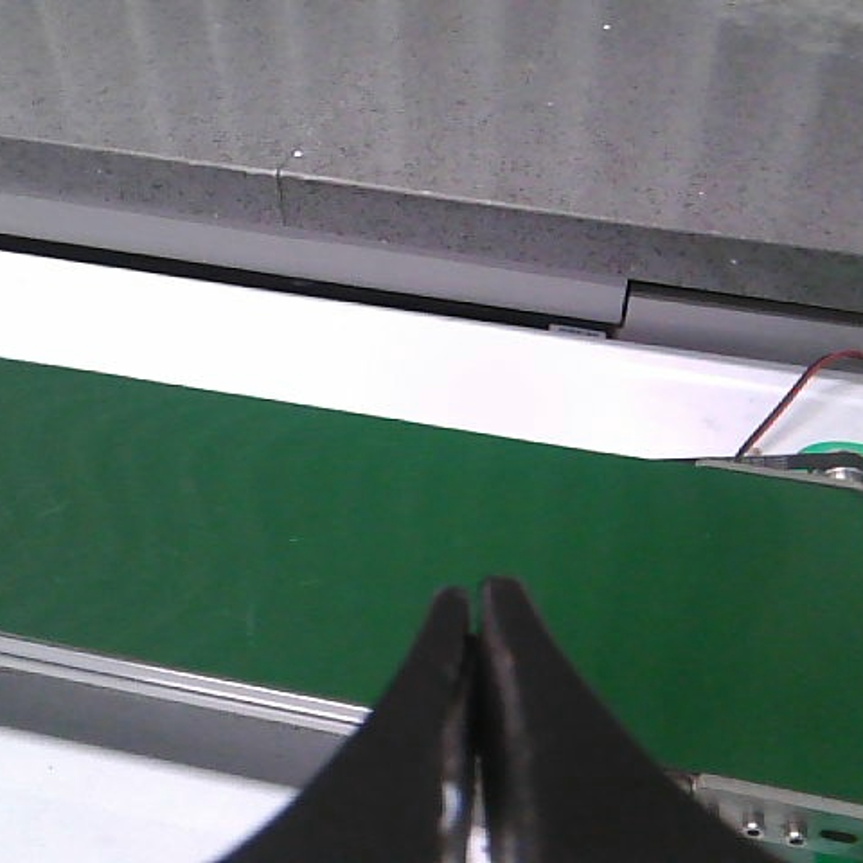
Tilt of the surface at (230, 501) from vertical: 89 degrees
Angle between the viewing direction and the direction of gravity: 47 degrees
